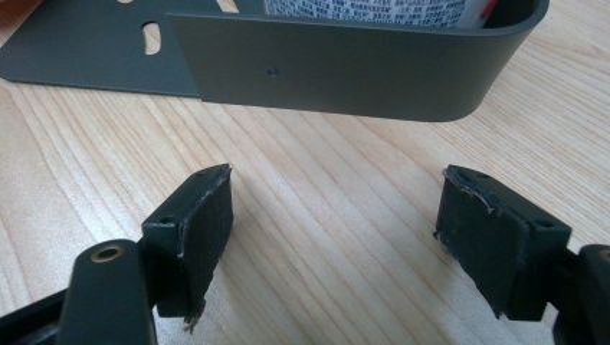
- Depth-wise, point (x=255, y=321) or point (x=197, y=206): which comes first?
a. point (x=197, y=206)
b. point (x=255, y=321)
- a. point (x=197, y=206)
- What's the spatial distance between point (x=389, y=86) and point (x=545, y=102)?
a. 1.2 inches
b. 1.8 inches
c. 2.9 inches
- c. 2.9 inches
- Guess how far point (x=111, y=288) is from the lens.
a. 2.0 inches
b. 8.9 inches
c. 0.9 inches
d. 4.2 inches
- a. 2.0 inches
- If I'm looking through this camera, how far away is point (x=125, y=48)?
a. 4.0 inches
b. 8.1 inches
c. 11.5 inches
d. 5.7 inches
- d. 5.7 inches
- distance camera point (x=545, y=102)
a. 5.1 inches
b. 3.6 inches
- a. 5.1 inches
